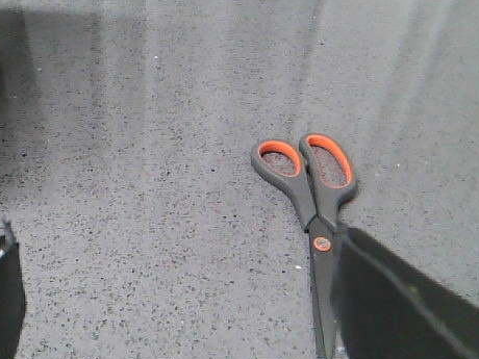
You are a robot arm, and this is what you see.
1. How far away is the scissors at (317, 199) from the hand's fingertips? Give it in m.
approximately 0.27 m
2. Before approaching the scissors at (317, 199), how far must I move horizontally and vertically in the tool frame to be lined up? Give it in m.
0.10 m to the right, 0.10 m down
